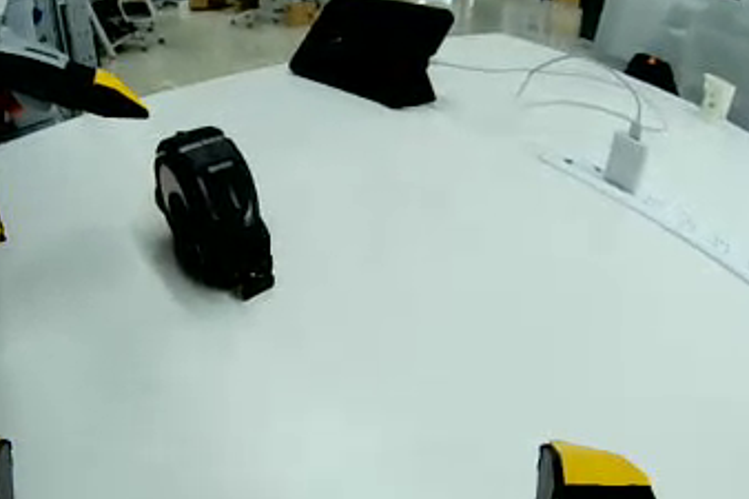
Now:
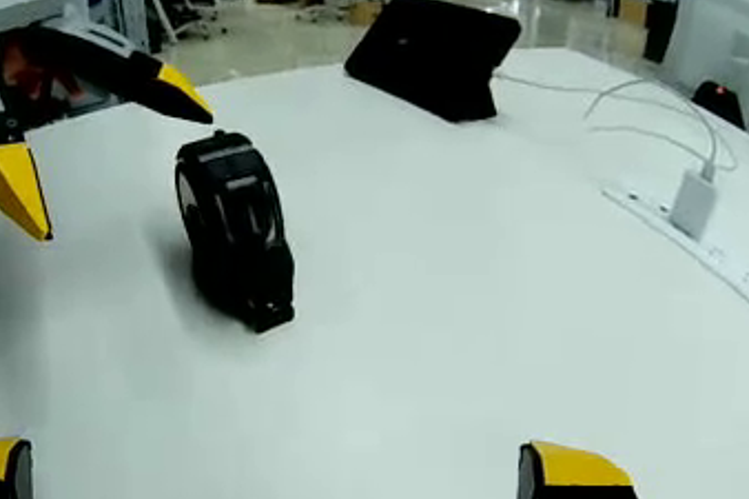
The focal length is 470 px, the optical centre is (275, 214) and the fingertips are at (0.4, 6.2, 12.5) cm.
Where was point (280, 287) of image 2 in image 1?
[260, 257]
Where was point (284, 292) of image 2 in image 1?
[264, 262]
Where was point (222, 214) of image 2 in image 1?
[206, 195]
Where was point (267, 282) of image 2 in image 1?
[248, 255]
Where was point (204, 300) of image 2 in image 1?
[191, 277]
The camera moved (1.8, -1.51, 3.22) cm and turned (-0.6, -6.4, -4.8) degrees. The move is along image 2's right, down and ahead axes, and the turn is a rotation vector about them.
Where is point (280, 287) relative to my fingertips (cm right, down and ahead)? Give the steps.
Match in image 1: (260, 257)
Lens distortion: small
Without the rotation = (260, 257) rotated by (0.6, 6.4, 4.8) degrees = (309, 253)
Disparity in y = 253 − 287 = -34 px
Pixels from centre = 253 − 214 = 39 px
Depth = (focal length × move down − pixels from centre × move ahead) ÷ disparity = (470 × (-1.51) − 39 × 3.22) ÷ (-34) = (-709.7 − 125.58) ÷ (-34) = -835.28 ÷ (-34) = 24.6 cm
Right of the camera = (x − centre x) × depth ÷ focal length = (280 − 275) × 24.6 ÷ 470 = 0.3 cm
Down from the camera = (y − centre y) × depth ÷ focal length = (287 − 214) × 24.6 ÷ 470 = 3.8 cm
Offset = (right, down, depth) − fingertips = (0.3, 3.8, 24.6) − (0.4, 6.2, 12.5) = (-0.1, -2.4, 12.1) cm
Between the fingers? no
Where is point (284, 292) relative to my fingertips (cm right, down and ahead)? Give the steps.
Match in image 1: (264, 262)
Lens distortion: small
Without the rotation = (264, 262) rotated by (0.6, 6.4, 4.8) degrees = (313, 258)
Disparity in y = 258 − 292 = -34 px
Pixels from centre = 258 − 214 = 44 px
Depth = (focal length × move down − pixels from centre × move ahead) ÷ disparity = (470 × (-1.51) − 44 × 3.22) ÷ (-34) = (-709.7 − 141.68) ÷ (-34) = -851.38 ÷ (-34) = 25.0 cm
Right of the camera = (x − centre x) × depth ÷ focal length = (284 − 275) × 25.0 ÷ 470 = 0.5 cm
Down from the camera = (y − centre y) × depth ÷ focal length = (292 − 214) × 25.0 ÷ 470 = 4.1 cm
Offset = (right, down, depth) − fingertips = (0.5, 4.1, 25.0) − (0.4, 6.2, 12.5) = (0.1, -2.1, 12.5) cm
Between the fingers? no
